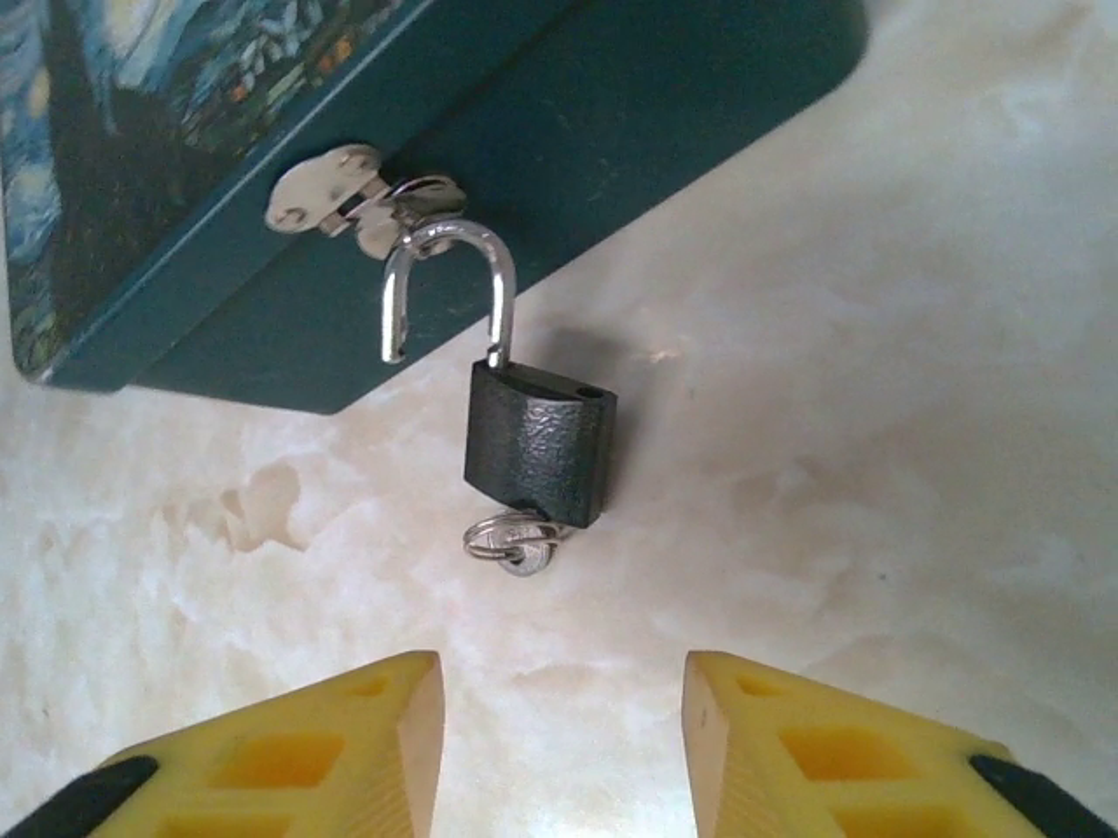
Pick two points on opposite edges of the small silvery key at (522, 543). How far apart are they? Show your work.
True size: about 1.8 cm
Opposite edges: (477, 523), (550, 556)
Size in pixels = sqrt((550 - 477)^2 + (556 - 523)^2) = 80 px
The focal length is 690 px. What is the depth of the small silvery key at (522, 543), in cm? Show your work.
Distance from the camera = focal length * true size / size in pixels = 690 * 1.8 / 80 = 15.5 cm
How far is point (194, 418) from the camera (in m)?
0.24
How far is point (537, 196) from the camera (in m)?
0.13
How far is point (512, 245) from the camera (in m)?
0.15
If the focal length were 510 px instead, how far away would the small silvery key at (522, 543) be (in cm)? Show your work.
Distance from the camera = focal length * true size / size in pixels = 510 * 1.8 / 80 = 11.5 cm
